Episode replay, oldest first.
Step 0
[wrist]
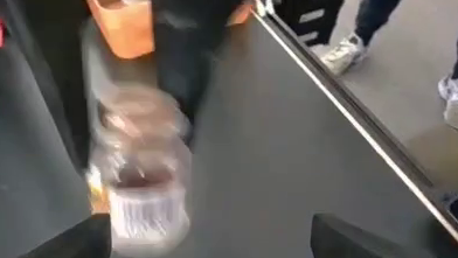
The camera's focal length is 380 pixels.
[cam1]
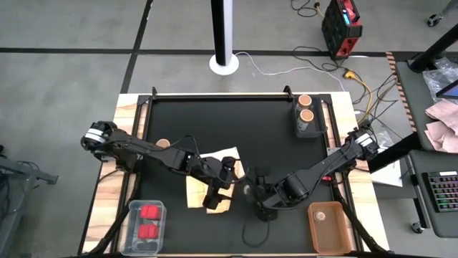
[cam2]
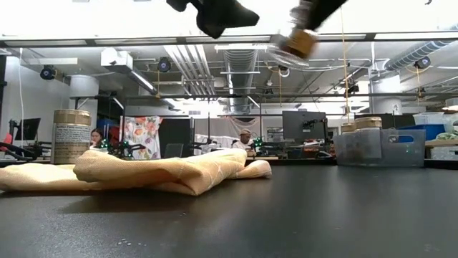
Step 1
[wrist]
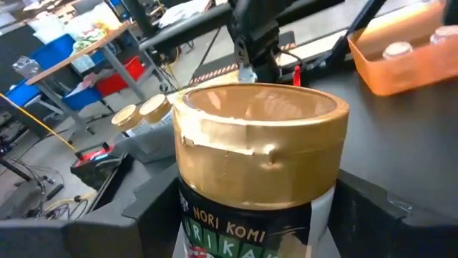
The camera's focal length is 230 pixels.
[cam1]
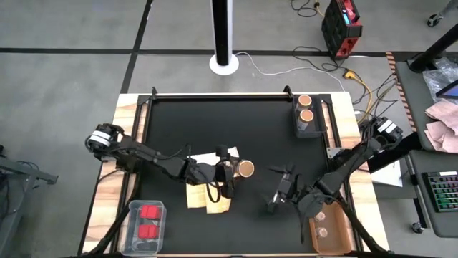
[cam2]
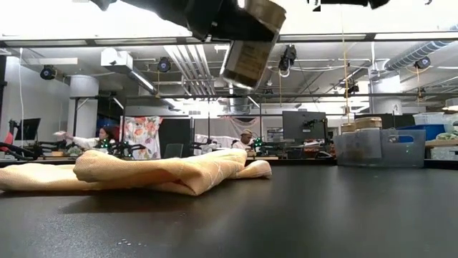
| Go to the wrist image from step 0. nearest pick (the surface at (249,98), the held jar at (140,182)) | The held jar at (140,182). |
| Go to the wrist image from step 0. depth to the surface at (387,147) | 14.3 inches. |
